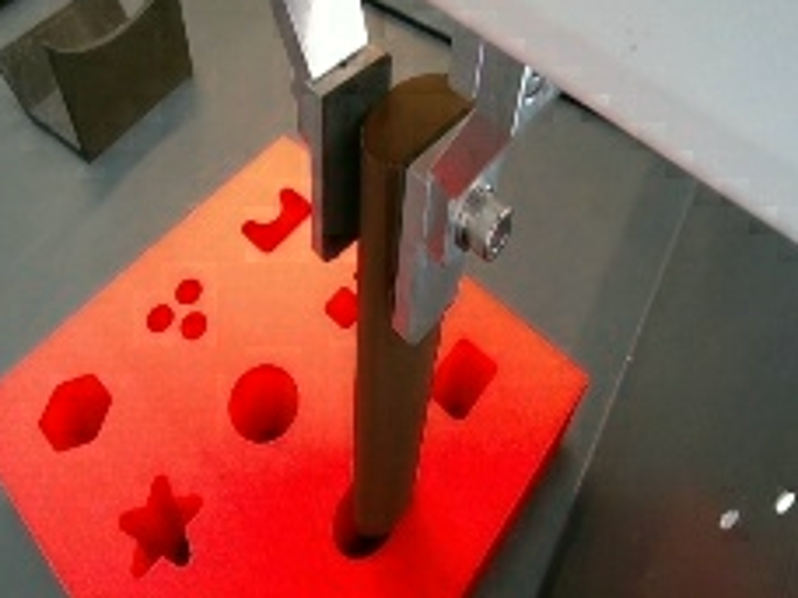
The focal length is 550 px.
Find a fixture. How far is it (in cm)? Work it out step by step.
Position in the image: (106, 68)
Endpoints: (28, 116), (180, 10)
Apparent size = sqrt((180 - 28)^2 + (116 - 10)^2) = 185 px
True size ≈ 14.6 cm
Distance = focal length * true size / apparent size = 550 * 14.6 / 185 = 43.4 cm
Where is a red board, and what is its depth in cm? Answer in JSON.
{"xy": [439, 522], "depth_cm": 24.8}
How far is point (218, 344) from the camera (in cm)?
29.4
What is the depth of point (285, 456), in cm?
26.4
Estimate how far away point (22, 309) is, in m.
0.373
